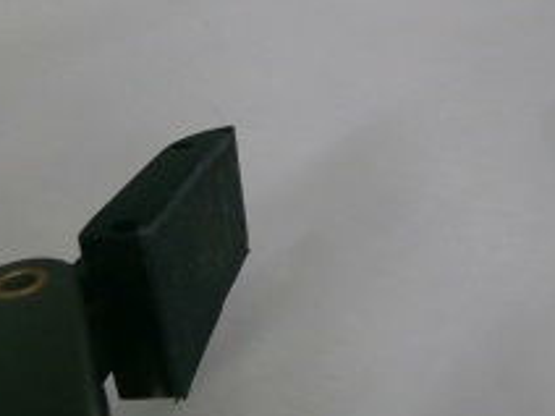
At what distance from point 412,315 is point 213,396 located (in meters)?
0.05

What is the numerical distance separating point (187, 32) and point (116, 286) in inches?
4.61

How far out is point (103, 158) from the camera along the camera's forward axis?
155 mm

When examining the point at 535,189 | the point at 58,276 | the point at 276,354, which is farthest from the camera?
the point at 535,189

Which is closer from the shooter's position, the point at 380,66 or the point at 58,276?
the point at 58,276

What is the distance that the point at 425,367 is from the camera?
14.5cm

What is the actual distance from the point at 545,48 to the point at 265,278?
5.83 inches

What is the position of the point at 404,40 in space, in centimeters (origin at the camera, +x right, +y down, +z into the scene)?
(4.5, -5.9, 19.4)

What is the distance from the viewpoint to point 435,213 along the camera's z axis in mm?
166

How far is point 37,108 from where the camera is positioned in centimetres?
15.8

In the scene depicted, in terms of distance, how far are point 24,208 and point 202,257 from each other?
0.07 m

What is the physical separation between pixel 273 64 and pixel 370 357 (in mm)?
93

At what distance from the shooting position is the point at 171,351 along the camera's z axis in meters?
0.08

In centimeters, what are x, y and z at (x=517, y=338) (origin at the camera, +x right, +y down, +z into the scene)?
(6.8, 3.7, 15.3)

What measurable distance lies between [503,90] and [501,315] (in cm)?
8.5

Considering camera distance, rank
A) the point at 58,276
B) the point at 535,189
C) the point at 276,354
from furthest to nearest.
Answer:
1. the point at 535,189
2. the point at 276,354
3. the point at 58,276

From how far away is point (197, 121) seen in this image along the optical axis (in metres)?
0.17

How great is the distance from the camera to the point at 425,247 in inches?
6.32

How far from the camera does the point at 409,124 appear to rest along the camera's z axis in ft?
0.58

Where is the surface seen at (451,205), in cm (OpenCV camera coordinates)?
(5.3, -0.1, 16.8)

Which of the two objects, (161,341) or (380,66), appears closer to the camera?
(161,341)

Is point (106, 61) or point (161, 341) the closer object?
point (161, 341)

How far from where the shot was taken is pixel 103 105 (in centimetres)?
16.1
